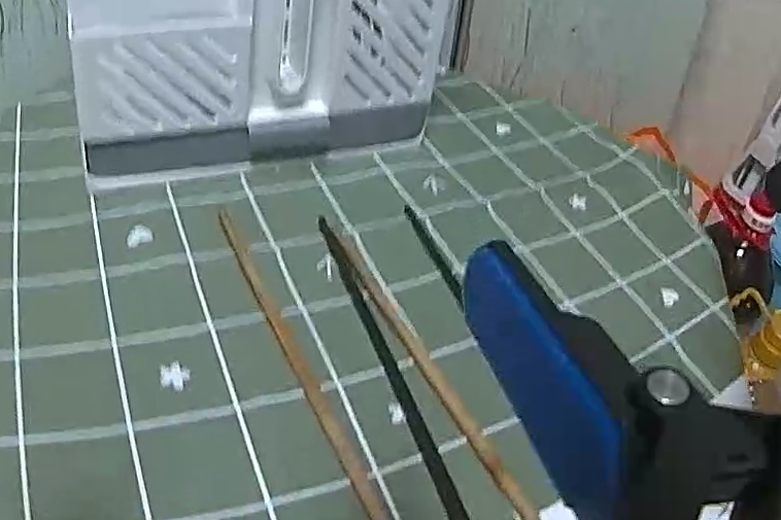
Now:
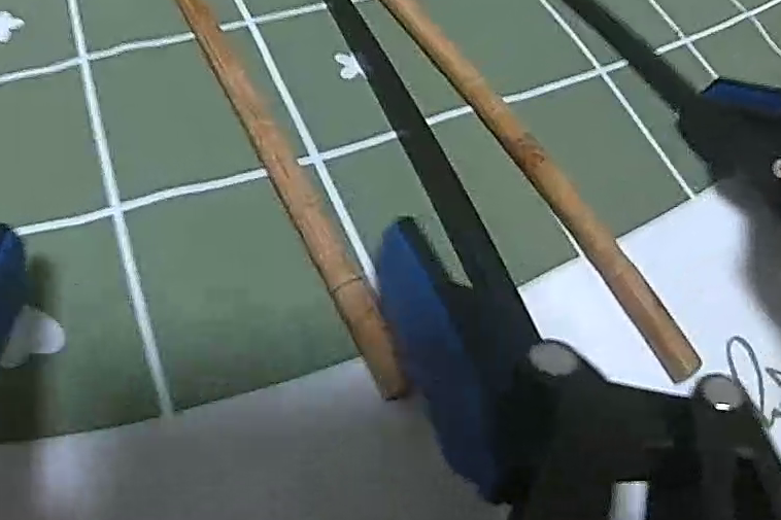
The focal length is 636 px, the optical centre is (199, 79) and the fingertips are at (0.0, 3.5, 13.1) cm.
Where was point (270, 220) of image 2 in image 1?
[352, 507]
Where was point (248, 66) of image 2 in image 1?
[338, 415]
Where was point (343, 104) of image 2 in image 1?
[393, 438]
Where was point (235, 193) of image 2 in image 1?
[332, 493]
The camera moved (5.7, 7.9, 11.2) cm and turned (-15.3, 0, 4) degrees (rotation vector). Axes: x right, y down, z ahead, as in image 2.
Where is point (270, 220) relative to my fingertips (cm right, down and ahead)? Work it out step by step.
Same point in image 1: (352, 507)
Lens distortion: too large to triangulate
Estimated depth ~ 13.9 cm
Right of the camera = (x - centre x) * depth / focal length = (270 - 199) * 13.9 / 636 = 1.6 cm
Down from the camera = (y - centre y) * depth / focal length = (220 - 79) * 13.9 / 636 = 3.1 cm
Offset = (right, down, depth) - fingertips = (1.6, 3.1, 13.9) - (0.0, 3.5, 13.1) = (1.6, -0.4, 0.8) cm
Would closing now pinch that exact spot? maybe
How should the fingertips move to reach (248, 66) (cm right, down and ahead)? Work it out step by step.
Same point in image 1: (338, 415)
Lens distortion: too large to triangulate
Estimated depth ~ 17.2 cm
Right of the camera = (x - centre x) * depth / focal length = (248 - 199) * 17.2 / 636 = 1.3 cm
Down from the camera = (y - centre y) * depth / focal length = (66 - 79) * 17.2 / 636 = -0.4 cm
Offset = (right, down, depth) - fingertips = (1.3, -0.4, 17.2) - (0.0, 3.5, 13.1) = (1.3, -3.9, 4.1) cm
Would closing now pinch that exact spot? no
